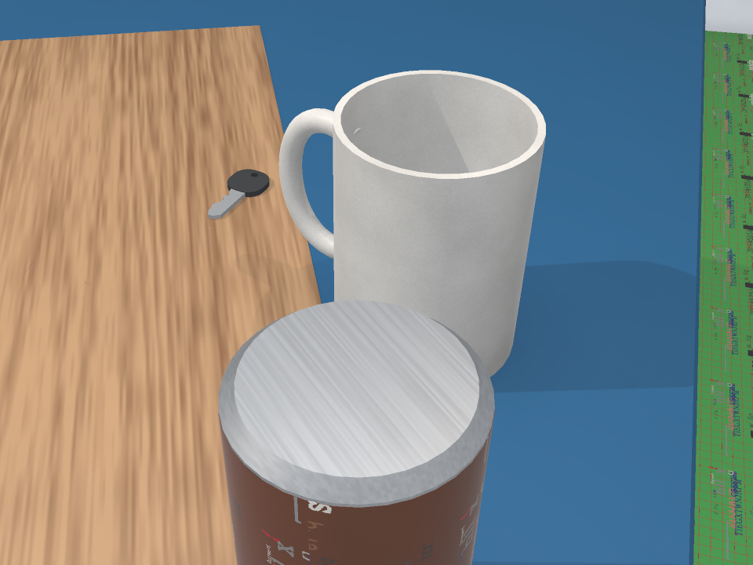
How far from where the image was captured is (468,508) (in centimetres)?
22.5

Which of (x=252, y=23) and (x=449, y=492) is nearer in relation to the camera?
(x=449, y=492)

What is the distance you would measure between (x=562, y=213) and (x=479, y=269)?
15.4 cm

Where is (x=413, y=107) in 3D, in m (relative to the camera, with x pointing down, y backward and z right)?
(-0.072, -0.389, 0.015)

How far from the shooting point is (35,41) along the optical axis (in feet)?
2.060

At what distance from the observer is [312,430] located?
8.33 inches

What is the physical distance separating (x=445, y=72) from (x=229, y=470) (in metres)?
0.213

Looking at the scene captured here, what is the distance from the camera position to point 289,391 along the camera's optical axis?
0.724ft

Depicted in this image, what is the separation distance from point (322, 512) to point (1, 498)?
189 mm

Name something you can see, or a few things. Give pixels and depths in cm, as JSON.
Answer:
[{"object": "key", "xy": [240, 190], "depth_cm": 49.3}]

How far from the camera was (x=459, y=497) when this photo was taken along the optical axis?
216mm

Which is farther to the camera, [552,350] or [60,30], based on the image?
[60,30]

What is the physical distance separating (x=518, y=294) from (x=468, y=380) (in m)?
0.166

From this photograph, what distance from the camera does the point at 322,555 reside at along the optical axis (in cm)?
21.4

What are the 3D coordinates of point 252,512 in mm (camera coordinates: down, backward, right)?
(53, -220, -29)

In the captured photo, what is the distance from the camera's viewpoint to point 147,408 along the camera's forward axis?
0.379 m

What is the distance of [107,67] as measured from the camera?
60.2cm

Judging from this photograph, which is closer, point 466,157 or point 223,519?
point 223,519
